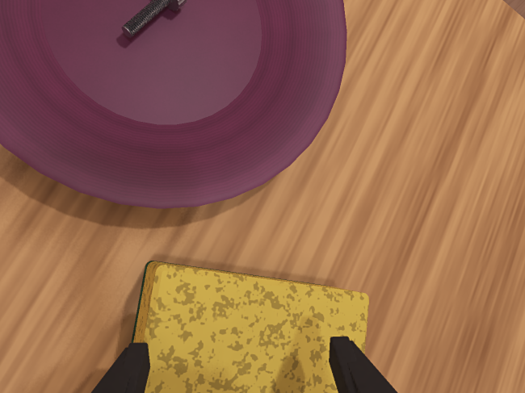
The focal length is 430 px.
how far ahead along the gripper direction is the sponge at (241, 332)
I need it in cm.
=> 1.5cm
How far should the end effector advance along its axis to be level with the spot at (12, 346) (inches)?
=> 0.8in
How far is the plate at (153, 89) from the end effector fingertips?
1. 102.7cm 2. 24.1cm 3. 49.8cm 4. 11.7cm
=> 4
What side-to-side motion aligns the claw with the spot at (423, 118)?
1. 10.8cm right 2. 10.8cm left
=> 1
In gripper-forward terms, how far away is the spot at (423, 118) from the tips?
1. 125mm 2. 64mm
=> 1
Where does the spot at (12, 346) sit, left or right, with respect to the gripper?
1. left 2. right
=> 1
